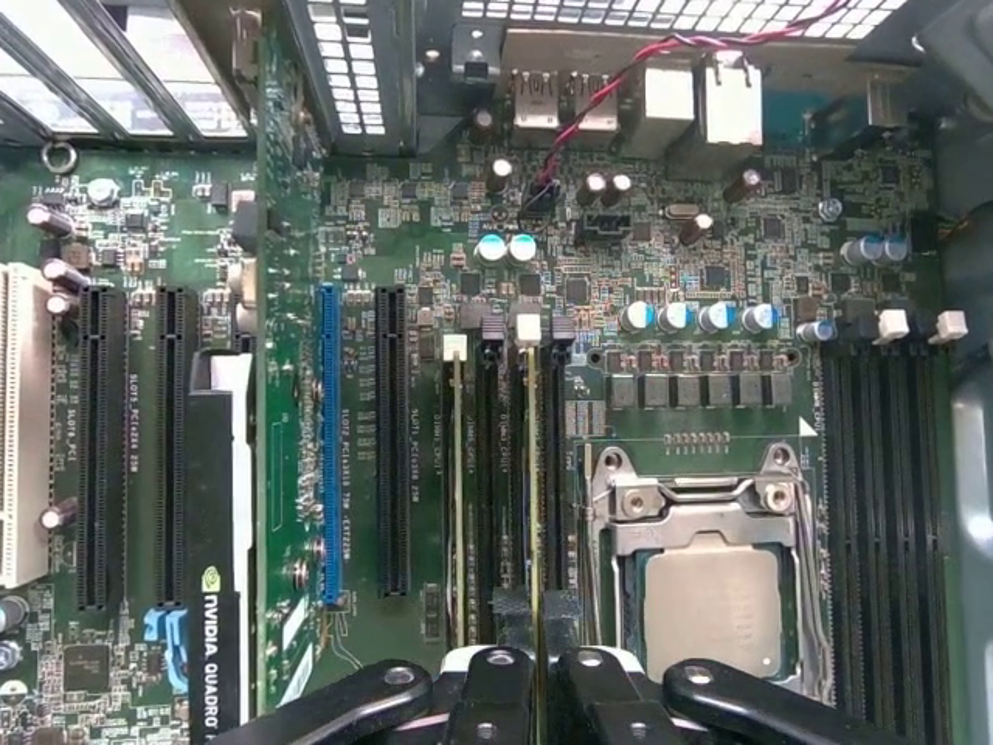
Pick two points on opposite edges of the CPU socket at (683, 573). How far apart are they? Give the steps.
Real span ~ 7.5 cm
Edges: (588, 576), (816, 570)
Span in pixels = sqrt((816 - 588)**2 + (576 - 570)**2) = 228 px
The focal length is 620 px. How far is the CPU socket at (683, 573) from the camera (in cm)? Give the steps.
Depth = focal length * real span / span in pixels = 620 * 7.5 / 228 = 20.4 cm
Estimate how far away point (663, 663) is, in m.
0.18
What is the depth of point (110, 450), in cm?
17.3
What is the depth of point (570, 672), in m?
0.11
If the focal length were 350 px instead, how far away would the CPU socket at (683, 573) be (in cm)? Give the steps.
Depth = focal length * real span / span in pixels = 350 * 7.5 / 228 = 11.5 cm
